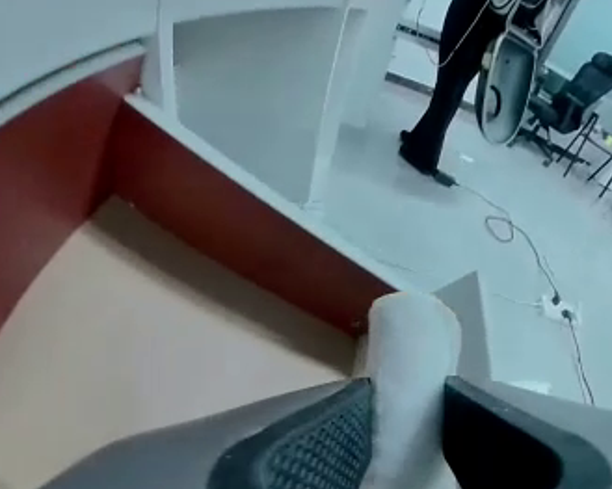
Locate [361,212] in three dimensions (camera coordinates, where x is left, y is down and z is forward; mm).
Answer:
(-228, -134, 1161)

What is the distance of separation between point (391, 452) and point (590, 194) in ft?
10.214

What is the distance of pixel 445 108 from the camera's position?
1.209 metres

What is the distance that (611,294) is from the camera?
947 mm

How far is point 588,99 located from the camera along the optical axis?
4.851ft

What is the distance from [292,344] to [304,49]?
2.120ft

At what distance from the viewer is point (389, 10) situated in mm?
1130

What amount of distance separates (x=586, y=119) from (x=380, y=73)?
214.4 centimetres

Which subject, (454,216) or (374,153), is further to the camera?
(374,153)

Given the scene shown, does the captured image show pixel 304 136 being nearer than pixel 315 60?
No

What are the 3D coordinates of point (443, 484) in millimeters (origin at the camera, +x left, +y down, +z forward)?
(-46, 96, 81)

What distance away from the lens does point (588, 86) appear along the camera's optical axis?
1.473 m

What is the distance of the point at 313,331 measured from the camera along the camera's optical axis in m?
0.308

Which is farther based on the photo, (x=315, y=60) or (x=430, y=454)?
(x=315, y=60)

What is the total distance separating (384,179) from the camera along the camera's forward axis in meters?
1.339

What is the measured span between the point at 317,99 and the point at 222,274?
1.869ft

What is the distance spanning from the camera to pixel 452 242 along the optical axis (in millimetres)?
1097

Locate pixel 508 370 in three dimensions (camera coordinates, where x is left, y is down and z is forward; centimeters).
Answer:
(-65.9, 45.1, 73.7)

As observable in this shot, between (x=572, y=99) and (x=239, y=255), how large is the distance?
2.722 m

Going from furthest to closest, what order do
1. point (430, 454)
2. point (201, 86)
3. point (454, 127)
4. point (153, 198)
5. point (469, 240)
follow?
point (454, 127), point (469, 240), point (201, 86), point (153, 198), point (430, 454)

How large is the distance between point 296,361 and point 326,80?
63.7 centimetres

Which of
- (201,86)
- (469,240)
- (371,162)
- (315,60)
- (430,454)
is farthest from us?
(371,162)

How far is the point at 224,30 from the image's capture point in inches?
24.88
